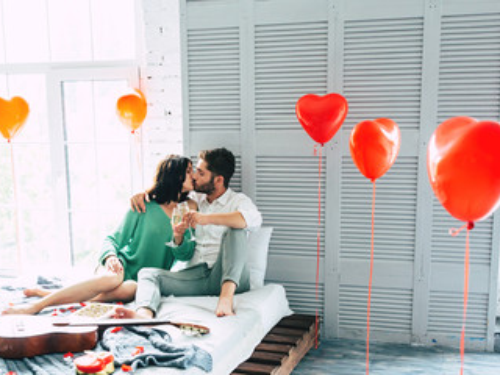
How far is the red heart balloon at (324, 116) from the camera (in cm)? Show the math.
Endpoints: (295, 109), (348, 109)
True size ≈ 27.1 cm
Apparent size = 348 − 295 = 53 px
Focal length ≈ 620 px
Distance from the camera = focal length × true size ÷ apparent size = 620 × 27.1 ÷ 53 = 317.0 cm
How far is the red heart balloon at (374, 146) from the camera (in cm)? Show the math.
Endpoints: (374, 119), (374, 181)
True size ≈ 28.8 cm
Apparent size = 181 − 119 = 62 px
Distance from the camera = focal length × true size ÷ apparent size = 620 × 28.8 ÷ 62 = 288.0 cm
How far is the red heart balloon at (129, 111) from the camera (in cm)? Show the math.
Endpoints: (135, 89), (135, 132)
True size ≈ 26.6 cm
Apparent size = 132 − 89 = 43 px
Distance from the camera = focal length × true size ÷ apparent size = 620 × 26.6 ÷ 43 = 383.5 cm
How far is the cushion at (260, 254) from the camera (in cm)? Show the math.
Endpoints: (261, 226), (252, 290)
True size ≈ 36.5 cm
Apparent size = √((261 − 252)² + (290 − 226)²) = 65 px
Distance from the camera = focal length × true size ÷ apparent size = 620 × 36.5 ÷ 65 = 348.2 cm
